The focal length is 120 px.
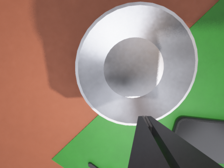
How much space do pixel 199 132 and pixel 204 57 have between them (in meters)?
0.11

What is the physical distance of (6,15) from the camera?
14.0 cm

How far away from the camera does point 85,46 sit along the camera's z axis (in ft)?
0.43

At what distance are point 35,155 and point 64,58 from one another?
16.2cm

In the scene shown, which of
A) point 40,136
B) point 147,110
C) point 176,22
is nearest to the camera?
point 176,22

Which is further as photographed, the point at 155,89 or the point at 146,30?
the point at 155,89

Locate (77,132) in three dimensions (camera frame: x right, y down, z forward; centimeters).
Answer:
(-5.2, 7.4, 18.4)

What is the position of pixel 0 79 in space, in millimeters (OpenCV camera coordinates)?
(-146, -6, 158)

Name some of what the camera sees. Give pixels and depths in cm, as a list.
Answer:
- phone [203, 136]: 18.4 cm
- plate [136, 63]: 15.5 cm

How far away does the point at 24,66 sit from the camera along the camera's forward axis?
0.509 ft

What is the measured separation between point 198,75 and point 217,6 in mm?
84

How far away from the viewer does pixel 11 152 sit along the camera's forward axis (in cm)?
18.8

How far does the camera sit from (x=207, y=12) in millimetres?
147

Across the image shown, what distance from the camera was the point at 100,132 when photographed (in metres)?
0.18

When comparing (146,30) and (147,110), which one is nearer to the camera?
(146,30)

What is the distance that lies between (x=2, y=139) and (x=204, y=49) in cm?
31.3

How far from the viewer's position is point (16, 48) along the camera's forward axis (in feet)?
0.49

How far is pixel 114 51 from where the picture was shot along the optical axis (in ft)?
0.49
